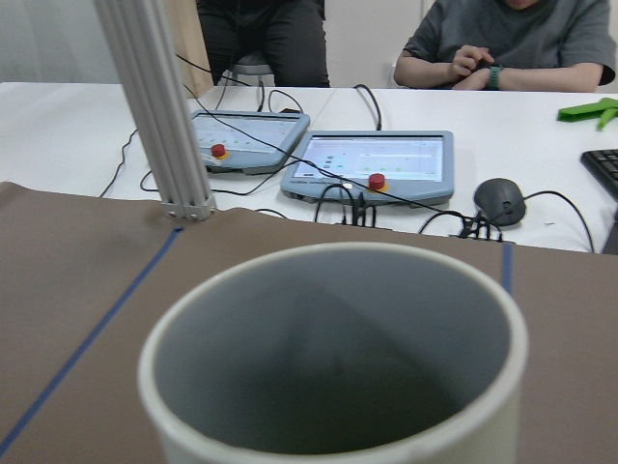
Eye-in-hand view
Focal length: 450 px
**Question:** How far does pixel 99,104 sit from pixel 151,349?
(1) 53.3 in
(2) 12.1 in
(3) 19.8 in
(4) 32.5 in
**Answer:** (1) 53.3 in

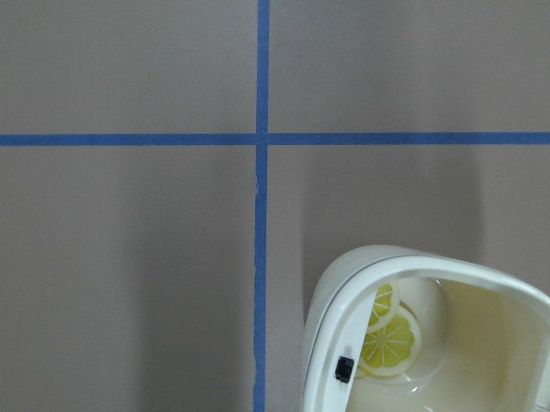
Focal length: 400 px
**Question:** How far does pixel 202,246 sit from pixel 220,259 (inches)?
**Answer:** 0.7 in.

